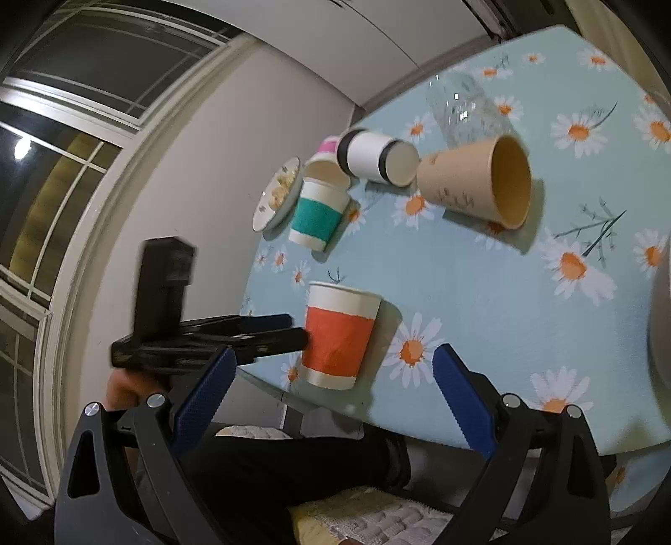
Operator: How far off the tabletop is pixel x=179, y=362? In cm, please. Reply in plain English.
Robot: It's 16.5 cm up.
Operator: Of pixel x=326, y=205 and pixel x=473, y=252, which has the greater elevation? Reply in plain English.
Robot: It's pixel x=326, y=205.
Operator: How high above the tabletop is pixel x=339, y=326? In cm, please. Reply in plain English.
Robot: Its height is 5.4 cm.
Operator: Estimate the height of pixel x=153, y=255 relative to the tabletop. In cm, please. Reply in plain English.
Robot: It's 20.8 cm up.
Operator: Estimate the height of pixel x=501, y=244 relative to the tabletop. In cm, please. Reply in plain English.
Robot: Its height is 0.0 cm.
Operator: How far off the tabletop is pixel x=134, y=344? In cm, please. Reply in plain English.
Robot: Its height is 20.3 cm.
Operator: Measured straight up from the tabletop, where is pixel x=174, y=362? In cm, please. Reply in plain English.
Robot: It's 16.9 cm up.
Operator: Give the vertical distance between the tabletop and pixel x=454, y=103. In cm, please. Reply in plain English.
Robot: Its height is 6.4 cm.
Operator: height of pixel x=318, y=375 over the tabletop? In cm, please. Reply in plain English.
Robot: Its height is 5.0 cm.
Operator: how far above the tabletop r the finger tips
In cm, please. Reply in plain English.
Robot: I'd estimate 10.4 cm.
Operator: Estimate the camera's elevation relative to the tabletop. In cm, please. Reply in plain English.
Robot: The camera is at 18.9 cm.
